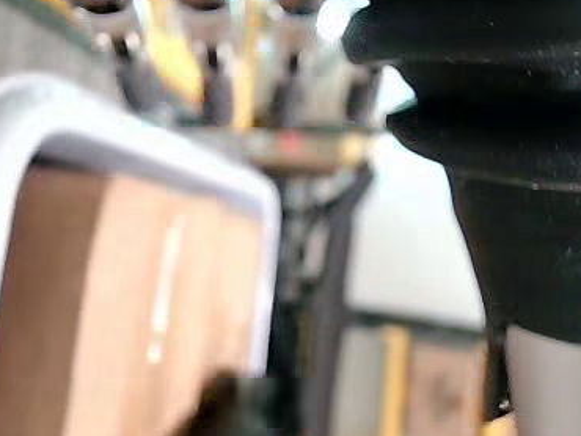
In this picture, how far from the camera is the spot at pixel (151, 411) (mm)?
Approximately 313 mm.
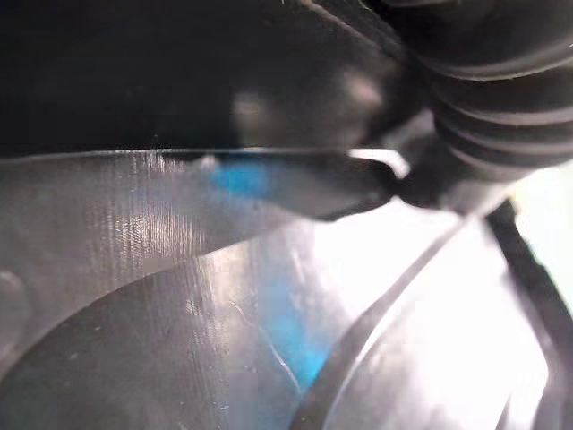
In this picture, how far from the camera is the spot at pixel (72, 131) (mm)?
Approximately 64 mm.
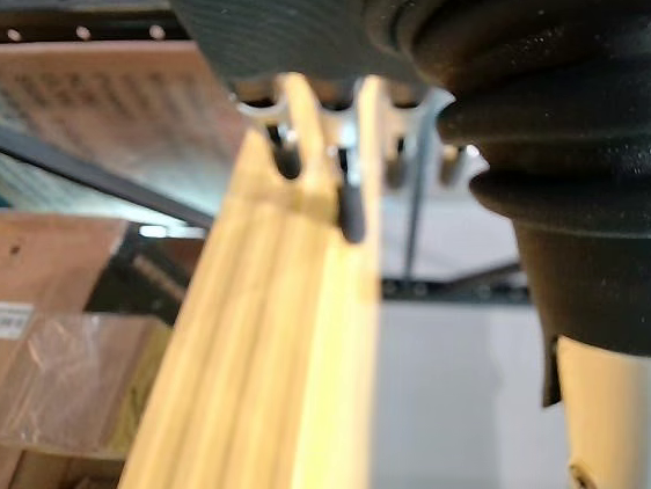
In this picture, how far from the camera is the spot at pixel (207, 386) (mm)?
Approximately 122 mm.
